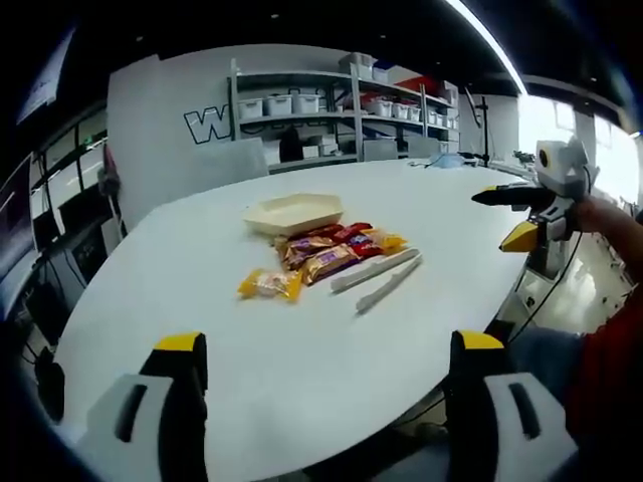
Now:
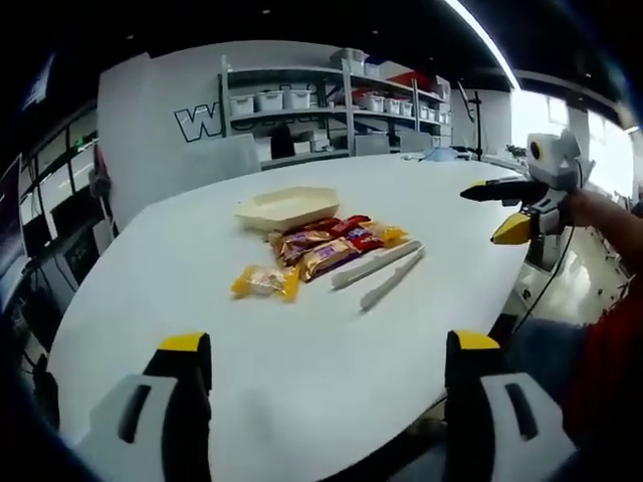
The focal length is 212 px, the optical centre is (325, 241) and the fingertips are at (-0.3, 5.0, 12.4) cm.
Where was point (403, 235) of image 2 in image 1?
[402, 243]
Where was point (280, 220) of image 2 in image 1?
[286, 226]
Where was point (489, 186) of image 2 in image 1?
[499, 191]
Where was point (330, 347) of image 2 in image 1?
[327, 346]
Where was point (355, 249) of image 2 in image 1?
[355, 255]
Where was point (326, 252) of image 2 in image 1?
[327, 258]
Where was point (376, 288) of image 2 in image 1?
[372, 293]
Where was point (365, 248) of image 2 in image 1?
[365, 255]
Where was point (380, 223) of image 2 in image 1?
[381, 231]
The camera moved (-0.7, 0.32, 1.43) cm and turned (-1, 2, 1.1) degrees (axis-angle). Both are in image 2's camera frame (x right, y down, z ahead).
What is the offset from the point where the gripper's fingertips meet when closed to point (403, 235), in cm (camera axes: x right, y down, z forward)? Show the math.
Match in image 1: (402, 243)
Lens distortion: small
Without the rotation = (402, 243) rotated by (1, -2, -1.1) degrees = (394, 238)
Parallax in x = 394 − 403 = -9 px, too small to triangulate
Depth by eye ≈ 30.2 cm
Right of the camera ≈ 11.7 cm
Down from the camera ≈ -0.9 cm
From the fingertips = (right, down, depth) − fingertips = (11.7, -0.9, 30.2) − (-0.3, 5.0, 12.4) = (12.0, -5.9, 17.8) cm
Would closing now pinch that exact spot? no
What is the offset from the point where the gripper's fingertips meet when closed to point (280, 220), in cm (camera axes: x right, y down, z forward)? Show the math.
Match in image 1: (286, 226)
Lens distortion: small
Without the rotation = (286, 226) rotated by (1, -2, -1.1) degrees = (278, 223)
Parallax in y = 223 − 220 = 3 px, too small to triangulate
Depth by eye ≈ 32.3 cm
Right of the camera = (x − centre x) × depth ÷ focal length = (280 − 325) × 32.3 ÷ 212 = -6.9 cm
Down from the camera = (y − centre y) × depth ÷ focal length = (220 − 241) × 32.3 ÷ 212 = -3.2 cm
From the fingertips = (right, down, depth) − fingertips = (-6.9, -3.2, 32.3) − (-0.3, 5.0, 12.4) = (-6.6, -8.2, 19.9) cm
Would closing now pinch that exact spot? no
